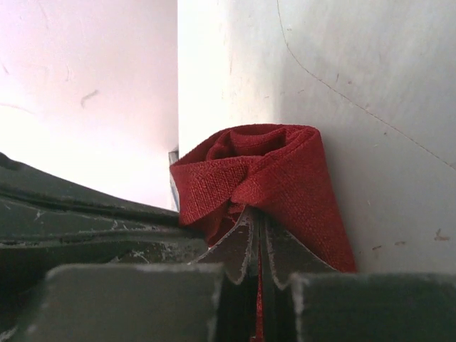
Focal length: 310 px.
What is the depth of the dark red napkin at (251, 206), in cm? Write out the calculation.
Real size ≈ 6.6 cm
Edges: (180, 220), (333, 192)
Size in the image = √((333 − 180)² + (220 − 192)²) = 156 px
Distance = focal length × real size / size in the image = 310 × 6.6 / 156 = 13.1 cm
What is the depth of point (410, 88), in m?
0.09
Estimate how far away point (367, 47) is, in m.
0.10
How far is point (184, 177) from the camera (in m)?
0.13
